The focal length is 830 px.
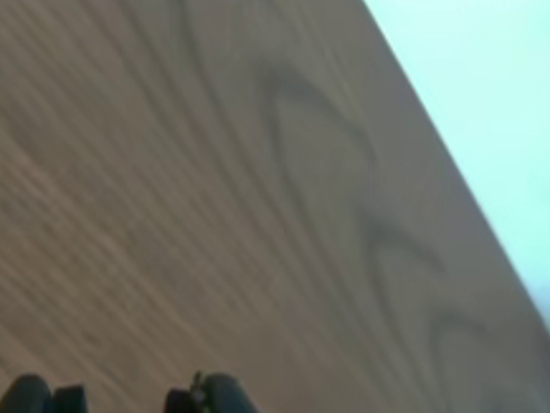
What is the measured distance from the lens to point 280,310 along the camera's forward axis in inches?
14.45

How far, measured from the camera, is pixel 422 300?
0.493m

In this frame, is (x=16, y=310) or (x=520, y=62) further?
(x=520, y=62)

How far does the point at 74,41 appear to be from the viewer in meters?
0.266

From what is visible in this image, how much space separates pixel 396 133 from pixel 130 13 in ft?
0.720

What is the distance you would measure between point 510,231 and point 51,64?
0.390 metres

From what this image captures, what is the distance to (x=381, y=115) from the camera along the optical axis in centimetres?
45.9

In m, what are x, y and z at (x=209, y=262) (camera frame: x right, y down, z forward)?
(-0.027, 0.021, 0.325)

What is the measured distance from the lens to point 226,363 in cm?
33.3

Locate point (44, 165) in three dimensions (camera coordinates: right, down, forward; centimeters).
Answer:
(-7.3, -1.3, 25.3)

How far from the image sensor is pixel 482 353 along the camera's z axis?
56.9cm

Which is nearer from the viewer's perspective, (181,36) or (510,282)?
(181,36)

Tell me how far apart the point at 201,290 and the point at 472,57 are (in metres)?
0.215

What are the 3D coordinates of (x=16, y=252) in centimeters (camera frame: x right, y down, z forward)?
(-7.9, 1.4, 24.4)

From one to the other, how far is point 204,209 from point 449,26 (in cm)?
18.8

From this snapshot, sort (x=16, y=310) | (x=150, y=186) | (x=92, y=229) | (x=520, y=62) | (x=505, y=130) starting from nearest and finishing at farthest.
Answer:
1. (x=16, y=310)
2. (x=92, y=229)
3. (x=150, y=186)
4. (x=520, y=62)
5. (x=505, y=130)

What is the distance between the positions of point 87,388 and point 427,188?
28.9 centimetres

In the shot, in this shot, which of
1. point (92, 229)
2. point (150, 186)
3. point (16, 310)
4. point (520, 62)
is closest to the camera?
point (16, 310)

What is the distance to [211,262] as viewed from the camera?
32.7 centimetres

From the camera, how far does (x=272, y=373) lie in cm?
36.1

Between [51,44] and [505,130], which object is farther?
[505,130]

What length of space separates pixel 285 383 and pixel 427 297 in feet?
0.513

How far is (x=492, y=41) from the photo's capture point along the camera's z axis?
1.443ft
